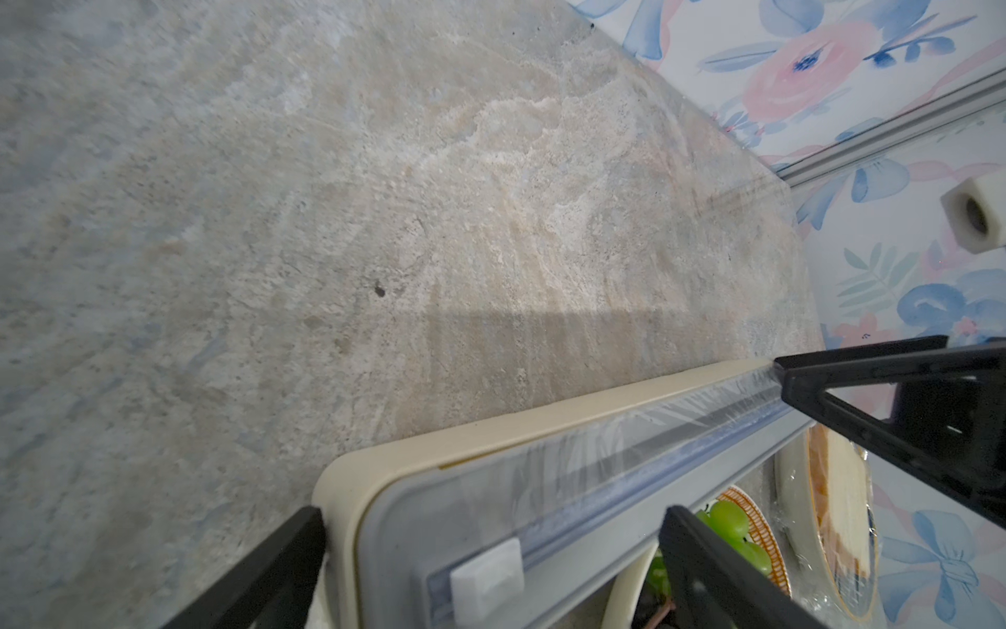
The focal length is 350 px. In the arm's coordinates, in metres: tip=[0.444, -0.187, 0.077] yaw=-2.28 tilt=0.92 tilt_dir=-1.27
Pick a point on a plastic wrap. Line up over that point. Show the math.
Plastic wrap: at (822, 514)
Spot straight below the gripper: (411, 487)
Gap right in the image ≈ 0.372 m
Gap up in the image ≈ -0.050 m
Image right, in the arm's axes = (cos(yaw), sin(yaw)) = (cos(-2.28), sin(-2.28)) = (-0.651, -0.759)
Image up, in the arm's axes = (-sin(yaw), cos(yaw)) = (0.759, -0.651)
Move = gap right × image right + gap up × image up = 0.372 × (-0.651, -0.759) + (-0.050) × (0.759, -0.651) = (-0.280, -0.250) m
Target = tip + move = (0.444, -0.187) + (-0.280, -0.250) = (0.164, -0.437) m
Length of the move = √((-0.280)² + (-0.250)²) = 0.375 m
Lined up before the move (within 0.02 m)? 0.375 ≥ 0.02, so no
